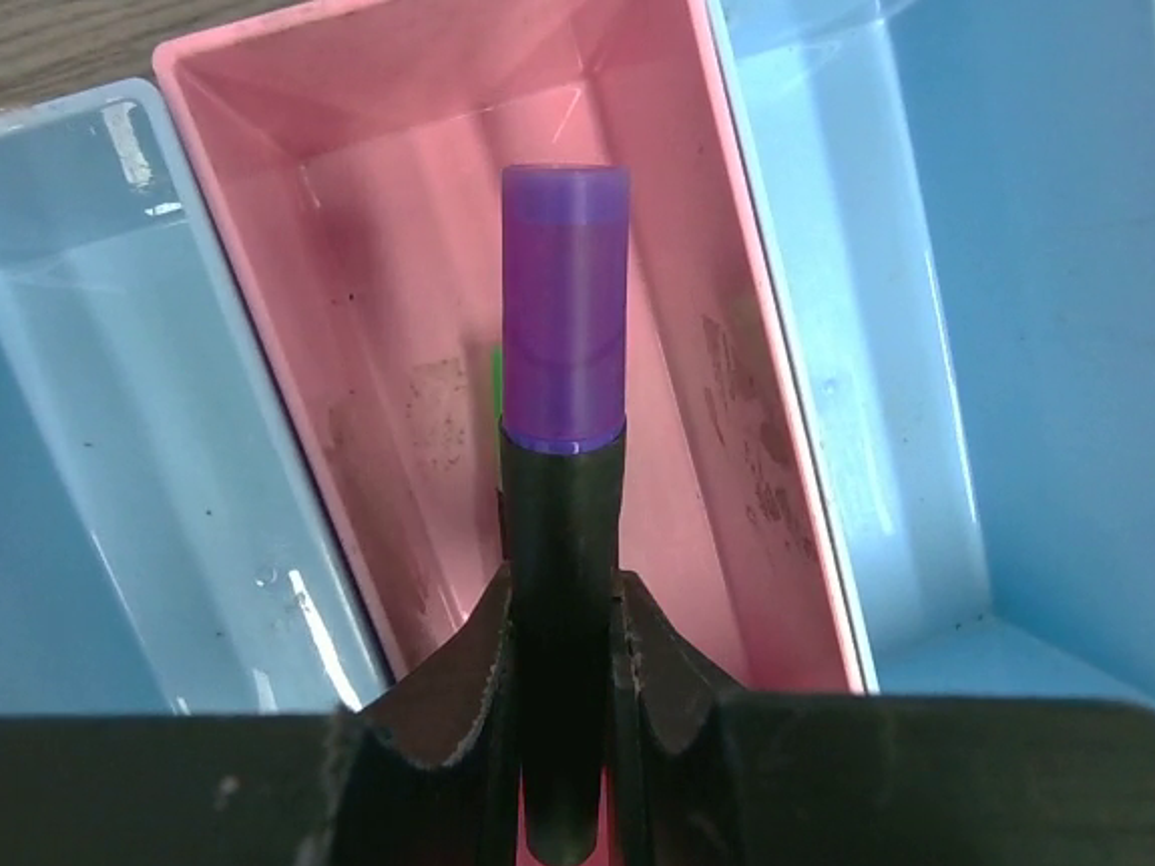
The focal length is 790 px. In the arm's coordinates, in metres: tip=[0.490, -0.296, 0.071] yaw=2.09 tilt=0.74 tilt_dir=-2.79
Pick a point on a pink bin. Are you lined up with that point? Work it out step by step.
Pink bin: at (352, 129)
Going straight down, the gripper lands at: (542, 532)
Offset right in the image: about -0.040 m
Offset up in the image: about 0.087 m
Image right, in the arm's axes = (cos(yaw), sin(yaw)) = (cos(2.09), sin(2.09)) = (-0.496, 0.868)
Image up, in the arm's axes = (-sin(yaw), cos(yaw)) = (-0.868, -0.496)
Move = offset right * image right + offset up * image up = -0.040 * (-0.496, 0.868) + 0.087 * (-0.868, -0.496) = (-0.056, -0.078) m
Target = tip + move = (0.490, -0.296) + (-0.056, -0.078) = (0.434, -0.374) m
Length of the move = sqrt((-0.056)^2 + (-0.078)^2) = 0.096 m
Lined up (within 0.02 m)? 0.096 >= 0.02, so no
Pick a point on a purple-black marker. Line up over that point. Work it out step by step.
Purple-black marker: at (567, 215)
Going straight down, the gripper lands at: (542, 532)
Offset right in the image: about -0.010 m (as if seen from straight overhead; perspective puts the point's pixel right of the landing spot)
Offset up in the image: about 0.055 m
Image right, in the arm's axes = (cos(yaw), sin(yaw)) = (cos(2.09), sin(2.09)) = (-0.496, 0.868)
Image up, in the arm's axes = (-sin(yaw), cos(yaw)) = (-0.868, -0.496)
Move = offset right * image right + offset up * image up = -0.010 * (-0.496, 0.868) + 0.055 * (-0.868, -0.496) = (-0.043, -0.036) m
Target = tip + move = (0.490, -0.296) + (-0.043, -0.036) = (0.447, -0.332) m
Length of the move = sqrt((-0.043)^2 + (-0.036)^2) = 0.056 m
Lined up before the move (within 0.02 m)? 0.056 >= 0.02, so no
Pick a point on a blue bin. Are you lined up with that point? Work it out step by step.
Blue bin: at (141, 563)
Going straight down, the gripper lands at: (542, 532)
Offset right in the image: about -0.094 m
Offset up in the image: about -0.005 m
Image right, in the arm's axes = (cos(yaw), sin(yaw)) = (cos(2.09), sin(2.09)) = (-0.496, 0.868)
Image up, in the arm's axes = (-sin(yaw), cos(yaw)) = (-0.868, -0.496)
Move = offset right * image right + offset up * image up = -0.094 * (-0.496, 0.868) + (-0.005) * (-0.868, -0.496) = (0.051, -0.079) m
Target = tip + move = (0.490, -0.296) + (0.051, -0.079) = (0.541, -0.375) m
Length of the move = sqrt(0.051^2 + (-0.079)^2) = 0.094 m
Lined up (within 0.02 m)? 0.094 >= 0.02, so no
